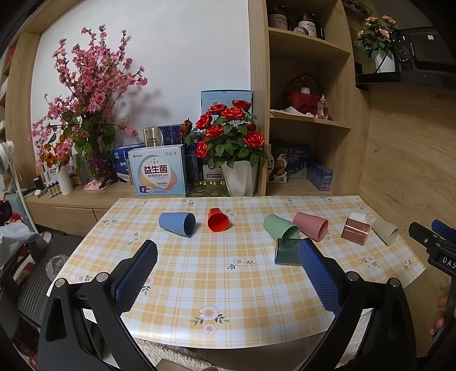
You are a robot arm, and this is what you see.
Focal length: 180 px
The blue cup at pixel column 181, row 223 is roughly 2.5 inches across.
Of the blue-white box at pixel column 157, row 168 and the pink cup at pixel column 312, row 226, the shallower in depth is the pink cup.
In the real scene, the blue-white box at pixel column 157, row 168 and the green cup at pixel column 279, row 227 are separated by 24.2 inches, point to point.
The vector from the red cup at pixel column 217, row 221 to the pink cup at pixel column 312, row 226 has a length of 12.0 inches.
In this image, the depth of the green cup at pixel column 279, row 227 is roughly 18.6 inches.
